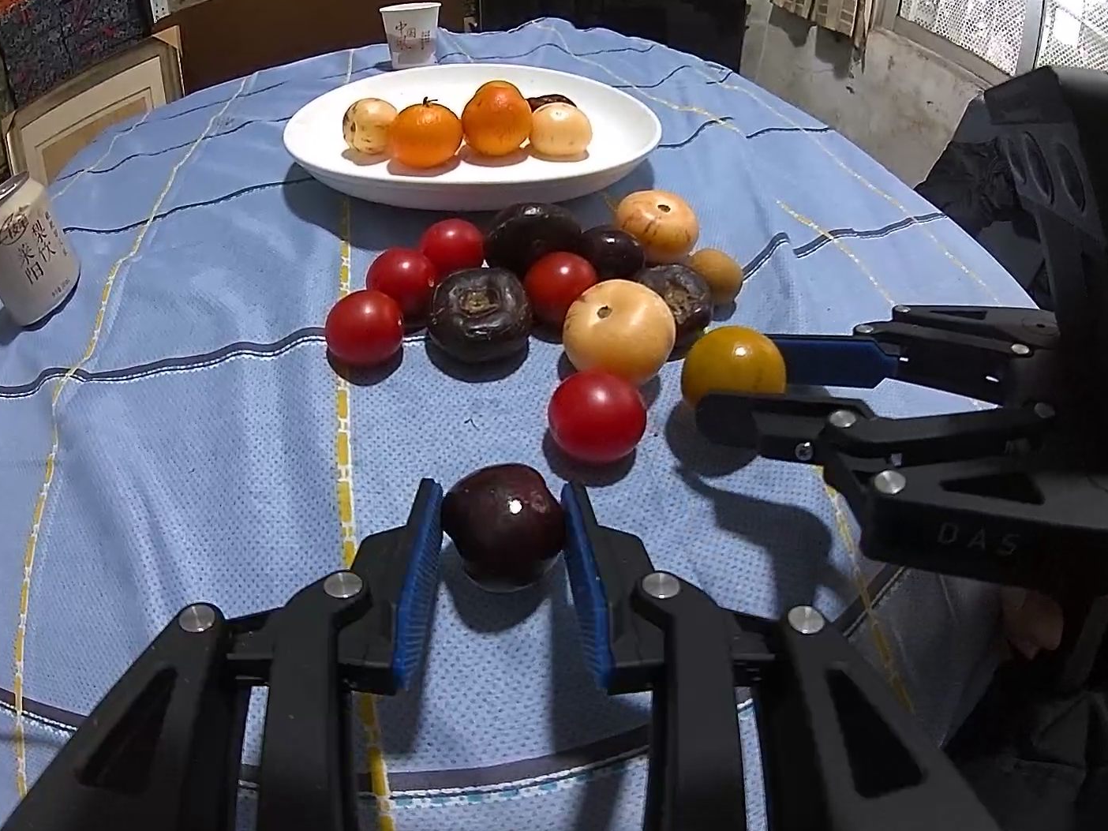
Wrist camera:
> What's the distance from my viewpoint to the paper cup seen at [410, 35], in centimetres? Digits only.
46
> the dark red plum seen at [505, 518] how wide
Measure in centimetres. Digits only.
3
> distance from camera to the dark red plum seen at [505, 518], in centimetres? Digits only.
11
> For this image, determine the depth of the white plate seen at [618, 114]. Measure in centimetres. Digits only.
33
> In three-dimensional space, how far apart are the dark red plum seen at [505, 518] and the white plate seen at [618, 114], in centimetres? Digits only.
33
